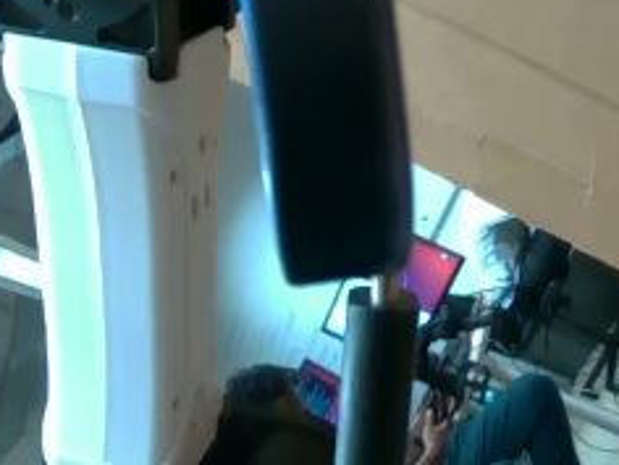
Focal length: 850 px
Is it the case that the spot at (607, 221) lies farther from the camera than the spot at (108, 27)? yes
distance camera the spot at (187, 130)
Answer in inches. 10.9 in
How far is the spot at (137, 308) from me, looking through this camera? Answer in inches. 11.6 in
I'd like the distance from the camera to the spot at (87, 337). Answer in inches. 12.0 in
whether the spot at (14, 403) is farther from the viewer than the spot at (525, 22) yes
